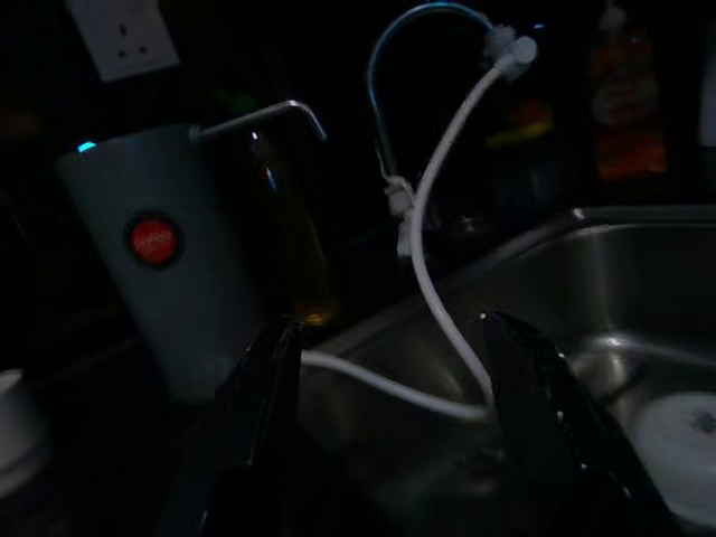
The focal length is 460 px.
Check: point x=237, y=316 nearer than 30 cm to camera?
nope
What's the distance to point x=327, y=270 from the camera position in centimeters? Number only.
52.6
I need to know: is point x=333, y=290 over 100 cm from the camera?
nope
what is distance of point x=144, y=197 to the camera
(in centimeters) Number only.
36.2
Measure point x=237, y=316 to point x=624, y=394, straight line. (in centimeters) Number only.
49.1
